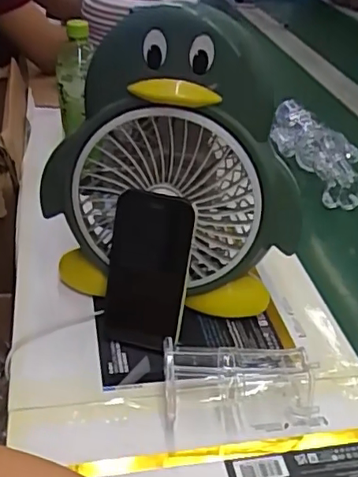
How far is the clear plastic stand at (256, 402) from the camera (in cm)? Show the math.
Opposite edges: (165, 422), (327, 422)
Physical size ≈ 14.1 cm
Size in the image = 327 - 165 = 162 px
Focal length ≈ 580 px
Distance = focal length · physical size / size in the image = 580 · 14.1 / 162 = 50.5 cm
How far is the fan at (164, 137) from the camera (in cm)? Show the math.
Opposite edges: (195, 4), (193, 296)
Physical size ≈ 28.8 cm
Size in the image = √((195 - 193)² + (296 - 4)²) = 292 px
Distance = focal length · physical size / size in the image = 580 · 28.8 / 292 = 57.2 cm
